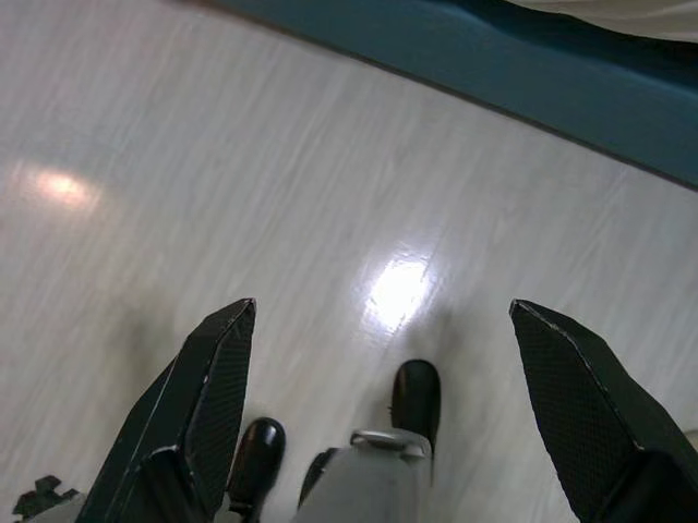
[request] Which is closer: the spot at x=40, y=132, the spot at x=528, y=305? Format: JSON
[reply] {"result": "spot at x=528, y=305"}
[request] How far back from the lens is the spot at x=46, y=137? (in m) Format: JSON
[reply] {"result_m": 0.796}
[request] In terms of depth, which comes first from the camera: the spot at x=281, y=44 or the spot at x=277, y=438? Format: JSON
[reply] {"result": "spot at x=277, y=438"}
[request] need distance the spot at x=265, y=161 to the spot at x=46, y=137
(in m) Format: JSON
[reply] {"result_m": 0.423}
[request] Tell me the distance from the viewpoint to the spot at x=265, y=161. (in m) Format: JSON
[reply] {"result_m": 0.714}
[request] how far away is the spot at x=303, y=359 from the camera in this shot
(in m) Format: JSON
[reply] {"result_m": 0.657}
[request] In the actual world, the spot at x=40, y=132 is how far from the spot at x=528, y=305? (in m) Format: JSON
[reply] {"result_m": 0.946}
